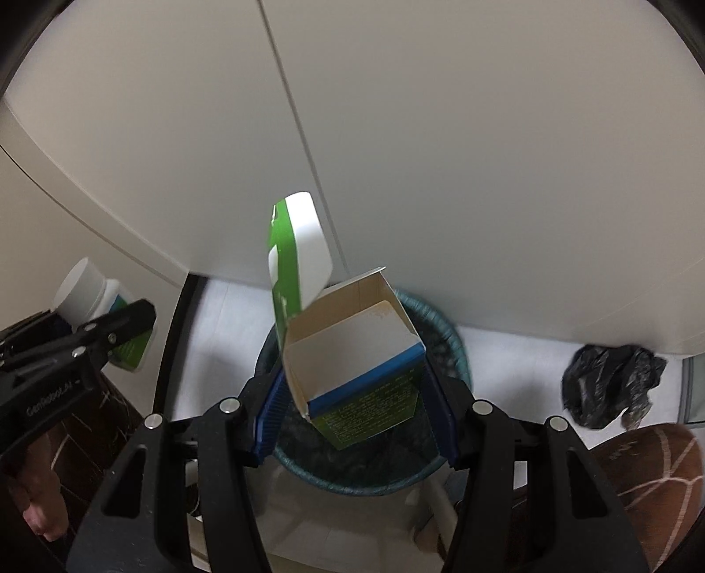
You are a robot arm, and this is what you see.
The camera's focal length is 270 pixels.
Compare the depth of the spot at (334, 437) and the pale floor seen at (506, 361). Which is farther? The pale floor seen at (506, 361) lies farther out.
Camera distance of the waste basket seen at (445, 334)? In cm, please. 32.3 centimeters.
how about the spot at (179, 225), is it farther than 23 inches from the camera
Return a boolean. false
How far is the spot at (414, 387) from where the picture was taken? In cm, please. 11.2 centimeters or so.
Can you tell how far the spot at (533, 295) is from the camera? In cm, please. It's 28.4 centimeters away.
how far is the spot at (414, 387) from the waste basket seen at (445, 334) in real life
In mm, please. Best guess: 228 millimeters.
